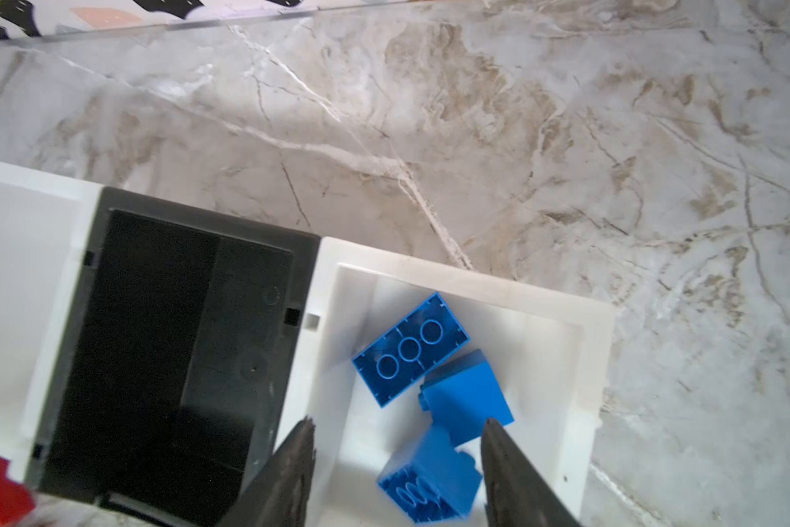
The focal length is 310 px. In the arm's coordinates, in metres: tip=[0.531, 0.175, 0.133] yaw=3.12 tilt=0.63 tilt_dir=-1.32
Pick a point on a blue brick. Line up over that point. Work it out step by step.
Blue brick: pixel (430, 477)
Going straight down, the gripper lands at: (422, 379)
Gap right in the image ≈ 0.007 m
Gap up in the image ≈ -0.033 m
Image right, in the arm's axes = (cos(yaw), sin(yaw)) = (cos(3.12), sin(3.12)) = (-1.000, 0.022)
Image up, in the arm's axes = (-sin(yaw), cos(yaw)) = (-0.022, -1.000)
Move = gap right * image right + gap up * image up = 0.007 * (-1.000, 0.022) + (-0.033) * (-0.022, -1.000) = (-0.006, 0.033) m
Target = tip + move = (0.531, 0.175) + (-0.006, 0.033) = (0.525, 0.208) m
Distance to move = sqrt((-0.006)^2 + 0.033^2) = 0.034 m
Already lined up (within 0.02 m)? 0.034 >= 0.02, so no
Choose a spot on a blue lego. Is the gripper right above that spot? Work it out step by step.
Blue lego: pixel (426, 335)
Going straight down, the gripper lands at: (422, 379)
Gap right in the image ≈ 0.003 m
Gap up in the image ≈ 0.021 m
Image right, in the arm's axes = (cos(yaw), sin(yaw)) = (cos(3.12), sin(3.12)) = (-1.000, 0.022)
Image up, in the arm's axes = (-sin(yaw), cos(yaw)) = (-0.022, -1.000)
Move = gap right * image right + gap up * image up = 0.003 * (-1.000, 0.022) + 0.021 * (-0.022, -1.000) = (-0.003, -0.021) m
Target = tip + move = (0.531, 0.175) + (-0.003, -0.021) = (0.528, 0.154) m
Distance to move = sqrt((-0.003)^2 + (-0.021)^2) = 0.021 m
Lined up (within 0.02 m)? 0.021 >= 0.02, so no
